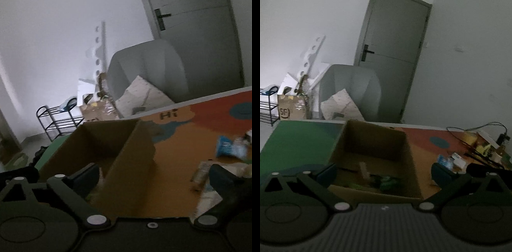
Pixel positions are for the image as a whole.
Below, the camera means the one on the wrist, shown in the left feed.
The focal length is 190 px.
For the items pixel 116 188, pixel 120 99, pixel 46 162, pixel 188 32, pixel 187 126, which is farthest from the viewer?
pixel 188 32

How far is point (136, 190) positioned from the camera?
289 millimetres

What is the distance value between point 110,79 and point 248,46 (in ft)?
4.272

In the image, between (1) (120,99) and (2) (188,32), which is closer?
(1) (120,99)

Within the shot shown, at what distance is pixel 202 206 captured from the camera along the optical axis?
0.229 m

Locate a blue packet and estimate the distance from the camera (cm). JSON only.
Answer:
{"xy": [228, 146], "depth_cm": 29.5}

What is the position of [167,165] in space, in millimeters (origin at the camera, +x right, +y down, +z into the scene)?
(81, 77, 361)

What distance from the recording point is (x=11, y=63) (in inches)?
83.23

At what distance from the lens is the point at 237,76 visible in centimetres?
174.6

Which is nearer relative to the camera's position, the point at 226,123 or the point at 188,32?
the point at 226,123

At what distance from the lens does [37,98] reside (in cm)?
231.9

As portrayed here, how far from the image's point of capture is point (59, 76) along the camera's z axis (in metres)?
2.097

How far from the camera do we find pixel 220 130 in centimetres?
38.6

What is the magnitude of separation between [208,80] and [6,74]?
2.624 meters

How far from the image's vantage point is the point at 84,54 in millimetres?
1920

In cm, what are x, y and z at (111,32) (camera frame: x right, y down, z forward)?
(-16.9, -93.6, 176.3)

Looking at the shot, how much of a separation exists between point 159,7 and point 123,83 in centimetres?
103.7

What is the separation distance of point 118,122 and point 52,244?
32.8cm
